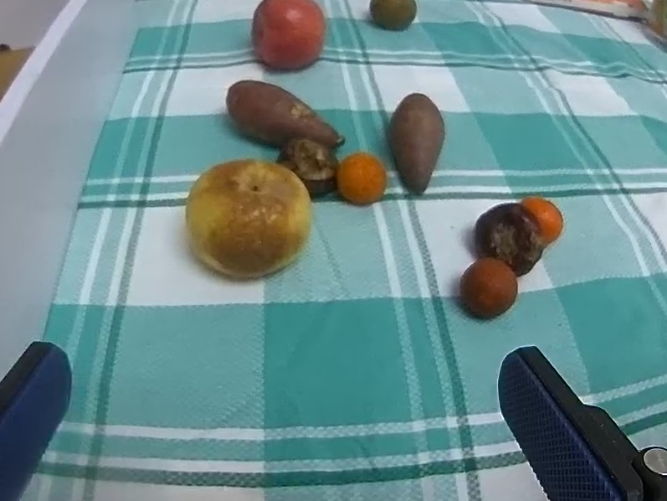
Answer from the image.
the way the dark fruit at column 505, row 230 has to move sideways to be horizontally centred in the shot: left.
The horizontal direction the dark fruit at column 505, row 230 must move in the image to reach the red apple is left.
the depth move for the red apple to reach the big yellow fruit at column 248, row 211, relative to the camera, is closer
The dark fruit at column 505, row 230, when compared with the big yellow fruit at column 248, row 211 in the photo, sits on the right.
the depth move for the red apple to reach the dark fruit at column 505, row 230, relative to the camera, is closer
